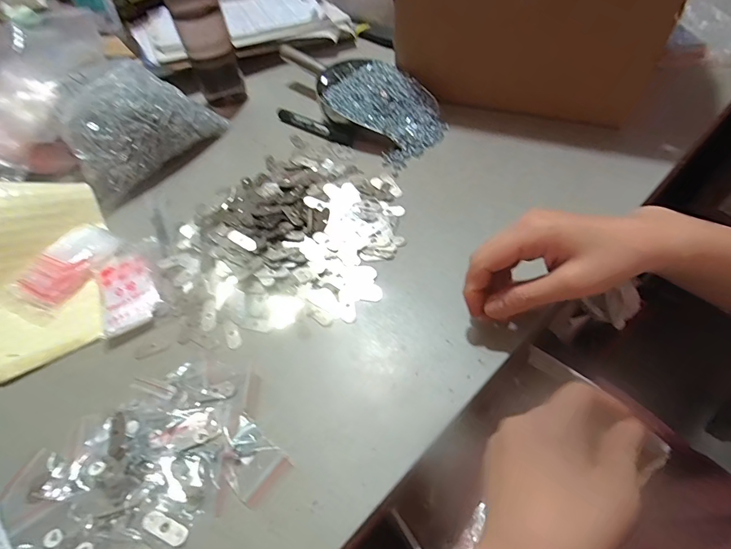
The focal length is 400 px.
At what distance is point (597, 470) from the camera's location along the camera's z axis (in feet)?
0.771

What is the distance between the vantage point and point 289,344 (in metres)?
0.350

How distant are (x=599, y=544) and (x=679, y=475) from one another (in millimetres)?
261

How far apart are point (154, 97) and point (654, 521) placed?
688 mm

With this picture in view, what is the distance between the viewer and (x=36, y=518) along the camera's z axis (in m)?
0.277

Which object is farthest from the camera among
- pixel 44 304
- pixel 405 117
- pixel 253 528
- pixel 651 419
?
pixel 405 117

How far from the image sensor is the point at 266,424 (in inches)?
12.05

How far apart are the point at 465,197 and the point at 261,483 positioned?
1.141ft

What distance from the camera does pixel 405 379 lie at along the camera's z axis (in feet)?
1.057

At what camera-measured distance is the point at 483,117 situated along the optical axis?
54.6cm

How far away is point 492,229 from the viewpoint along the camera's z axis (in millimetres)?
425

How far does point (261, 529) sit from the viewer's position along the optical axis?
266 millimetres

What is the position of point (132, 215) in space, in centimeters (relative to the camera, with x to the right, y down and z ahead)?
(-26.9, -6.8, 46.2)

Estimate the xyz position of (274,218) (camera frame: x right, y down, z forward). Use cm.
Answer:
(-9.6, -5.8, 42.0)

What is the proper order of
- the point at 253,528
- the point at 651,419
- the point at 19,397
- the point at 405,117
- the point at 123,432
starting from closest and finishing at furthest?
1. the point at 253,528
2. the point at 123,432
3. the point at 19,397
4. the point at 651,419
5. the point at 405,117

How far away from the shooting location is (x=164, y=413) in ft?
1.029

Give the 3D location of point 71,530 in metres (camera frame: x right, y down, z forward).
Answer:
(-0.198, 0.172, 0.270)

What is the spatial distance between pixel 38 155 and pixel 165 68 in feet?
0.719

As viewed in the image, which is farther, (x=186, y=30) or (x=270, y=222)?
(x=186, y=30)

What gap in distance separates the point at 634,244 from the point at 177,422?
0.356 m

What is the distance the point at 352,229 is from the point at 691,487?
0.407 metres

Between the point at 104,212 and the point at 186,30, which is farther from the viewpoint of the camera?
the point at 186,30
